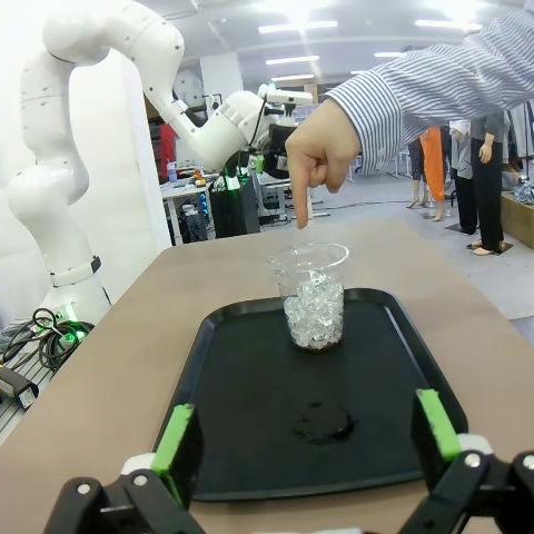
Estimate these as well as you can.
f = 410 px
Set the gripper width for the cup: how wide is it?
roughly 6.6 cm
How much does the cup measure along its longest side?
roughly 11.5 cm
